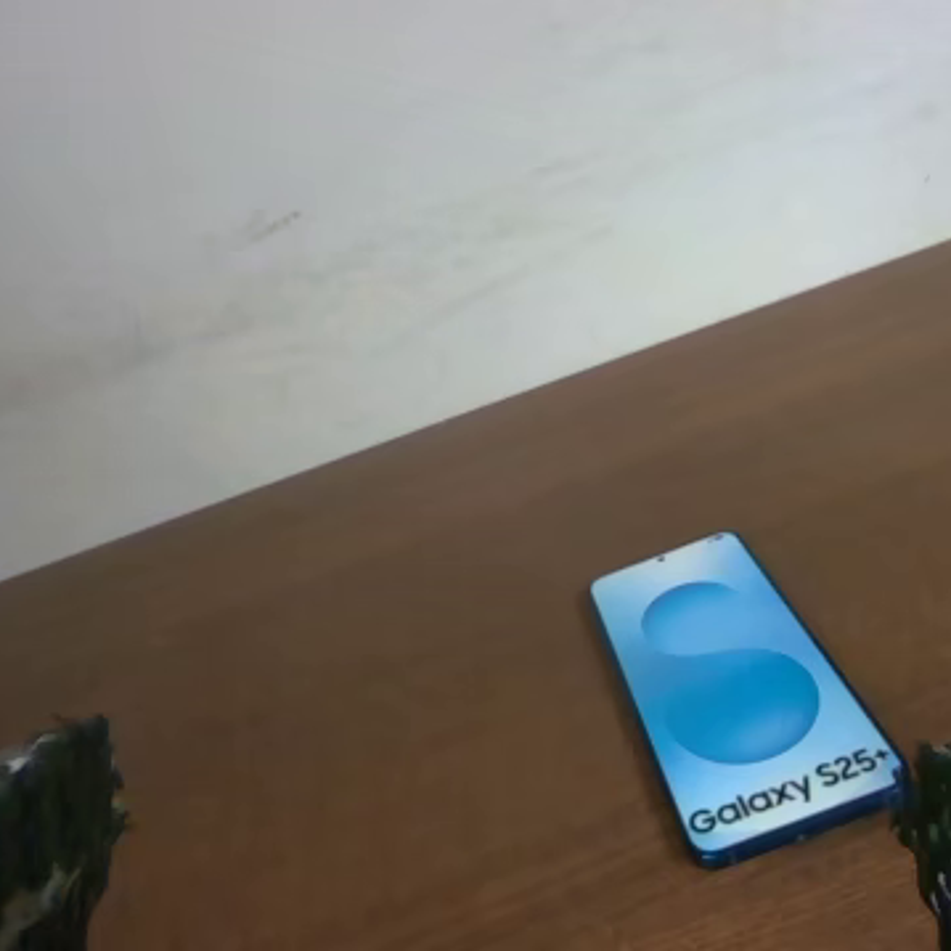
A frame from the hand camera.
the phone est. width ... 76 mm
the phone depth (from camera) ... 296 mm
